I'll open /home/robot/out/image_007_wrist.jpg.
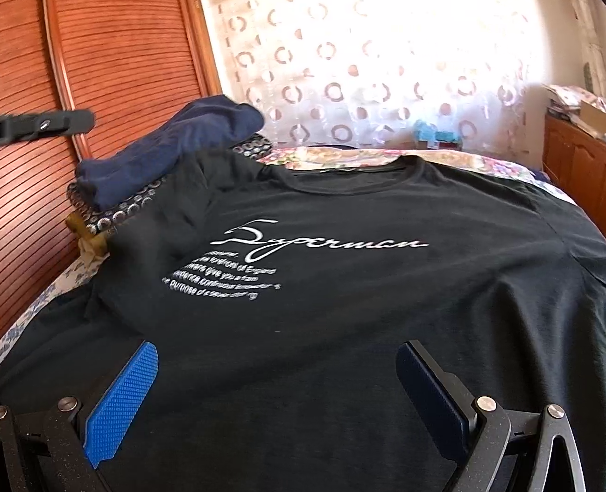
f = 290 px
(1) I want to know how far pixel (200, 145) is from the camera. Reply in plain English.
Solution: That's 395 mm.
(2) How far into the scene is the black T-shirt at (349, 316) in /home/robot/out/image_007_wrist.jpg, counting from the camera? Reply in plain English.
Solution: The black T-shirt at (349, 316) in /home/robot/out/image_007_wrist.jpg sits about 198 mm away.
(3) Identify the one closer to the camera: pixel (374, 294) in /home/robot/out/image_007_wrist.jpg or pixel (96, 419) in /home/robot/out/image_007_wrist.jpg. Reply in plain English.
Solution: That's pixel (96, 419) in /home/robot/out/image_007_wrist.jpg.
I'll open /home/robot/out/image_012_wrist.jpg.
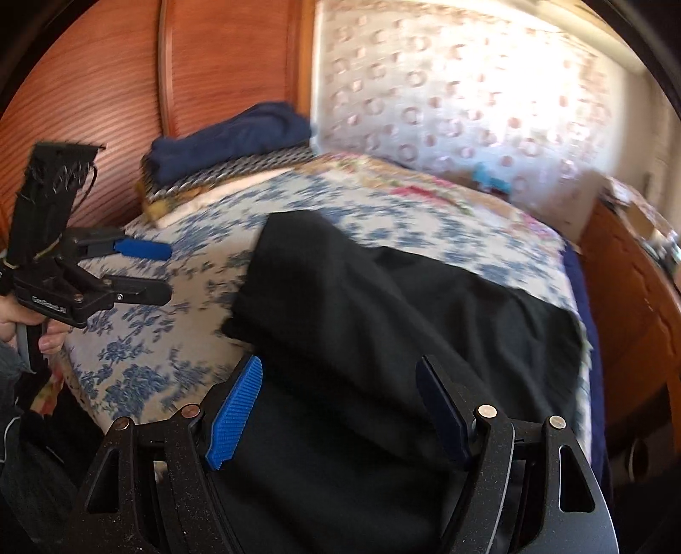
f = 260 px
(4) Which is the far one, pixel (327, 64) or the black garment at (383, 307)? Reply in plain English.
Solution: Pixel (327, 64) is the more distant one.
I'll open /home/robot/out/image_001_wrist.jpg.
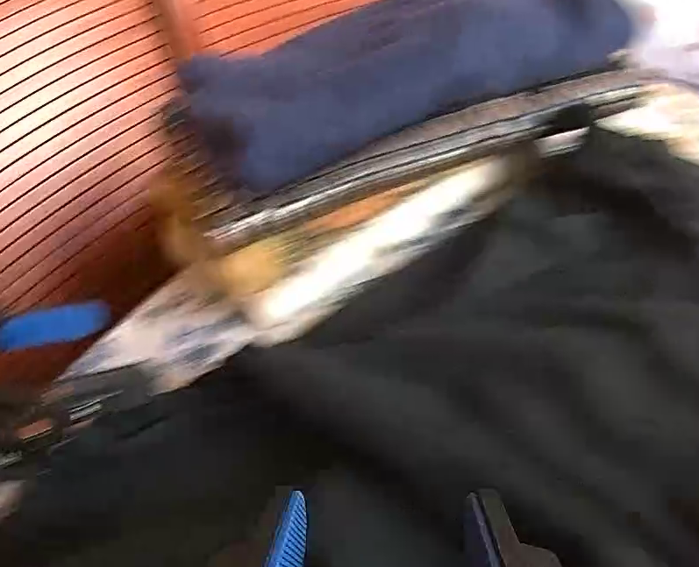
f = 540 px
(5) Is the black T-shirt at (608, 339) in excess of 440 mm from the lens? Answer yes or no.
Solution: no
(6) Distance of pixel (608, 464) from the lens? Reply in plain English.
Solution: I'd estimate 153 mm.
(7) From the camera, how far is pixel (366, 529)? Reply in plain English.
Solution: About 157 mm from the camera.
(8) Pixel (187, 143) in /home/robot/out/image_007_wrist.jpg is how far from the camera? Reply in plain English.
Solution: Maybe 385 mm.
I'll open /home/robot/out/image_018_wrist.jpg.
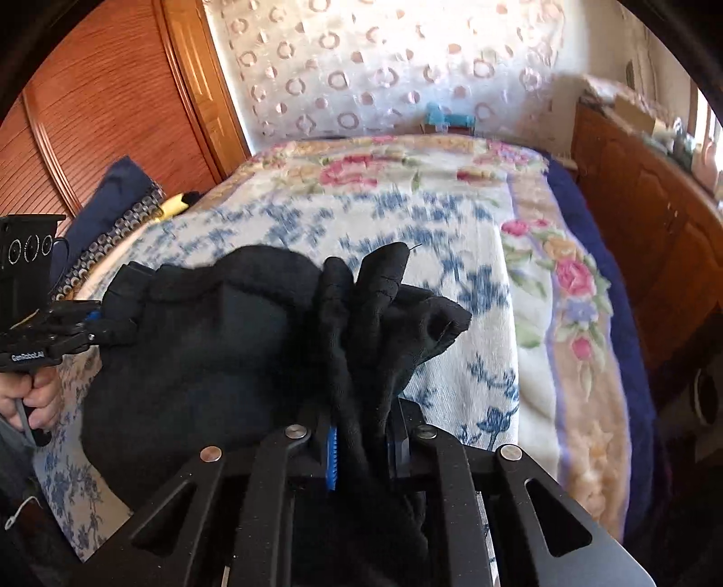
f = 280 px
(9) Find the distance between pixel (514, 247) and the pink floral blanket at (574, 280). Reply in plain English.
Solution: My estimate is 163 mm.
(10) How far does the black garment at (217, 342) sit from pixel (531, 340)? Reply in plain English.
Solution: Somewhere around 479 mm.
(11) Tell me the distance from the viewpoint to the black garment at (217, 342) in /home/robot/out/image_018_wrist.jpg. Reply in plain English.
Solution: Roughly 120 mm.
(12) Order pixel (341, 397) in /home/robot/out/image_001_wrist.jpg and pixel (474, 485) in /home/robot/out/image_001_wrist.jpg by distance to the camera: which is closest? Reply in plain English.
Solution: Should be pixel (474, 485) in /home/robot/out/image_001_wrist.jpg.
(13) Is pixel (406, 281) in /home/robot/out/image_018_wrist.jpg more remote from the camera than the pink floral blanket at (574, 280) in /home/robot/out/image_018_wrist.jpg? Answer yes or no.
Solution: no
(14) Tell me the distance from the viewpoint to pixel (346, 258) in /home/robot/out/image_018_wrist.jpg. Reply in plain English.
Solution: Pixel (346, 258) in /home/robot/out/image_018_wrist.jpg sits about 220 mm away.
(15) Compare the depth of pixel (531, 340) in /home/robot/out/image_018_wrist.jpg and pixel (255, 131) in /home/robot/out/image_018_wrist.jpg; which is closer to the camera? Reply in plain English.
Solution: That's pixel (531, 340) in /home/robot/out/image_018_wrist.jpg.
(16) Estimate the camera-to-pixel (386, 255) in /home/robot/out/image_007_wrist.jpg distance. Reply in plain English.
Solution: I'd say 245 mm.
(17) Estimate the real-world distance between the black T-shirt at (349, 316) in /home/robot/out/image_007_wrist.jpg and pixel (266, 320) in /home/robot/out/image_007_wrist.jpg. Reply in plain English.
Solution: Estimated: 60 mm.
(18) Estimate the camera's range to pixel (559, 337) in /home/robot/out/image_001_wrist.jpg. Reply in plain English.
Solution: That's 203 mm.
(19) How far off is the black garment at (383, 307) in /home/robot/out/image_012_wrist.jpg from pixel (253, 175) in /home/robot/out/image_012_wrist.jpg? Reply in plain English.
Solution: Around 373 mm, point to point.
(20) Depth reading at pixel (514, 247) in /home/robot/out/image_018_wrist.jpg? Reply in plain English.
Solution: Depth: 567 mm.
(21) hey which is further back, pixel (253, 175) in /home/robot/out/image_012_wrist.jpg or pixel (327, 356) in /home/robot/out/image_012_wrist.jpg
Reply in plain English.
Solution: pixel (253, 175) in /home/robot/out/image_012_wrist.jpg
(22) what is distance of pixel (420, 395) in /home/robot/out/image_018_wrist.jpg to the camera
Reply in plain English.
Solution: 146 mm, roughly.
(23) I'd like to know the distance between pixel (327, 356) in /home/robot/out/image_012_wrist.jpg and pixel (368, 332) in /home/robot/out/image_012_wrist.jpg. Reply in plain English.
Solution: Roughly 27 mm.
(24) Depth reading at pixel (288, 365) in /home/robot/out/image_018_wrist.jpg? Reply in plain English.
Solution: The camera is 131 mm from pixel (288, 365) in /home/robot/out/image_018_wrist.jpg.
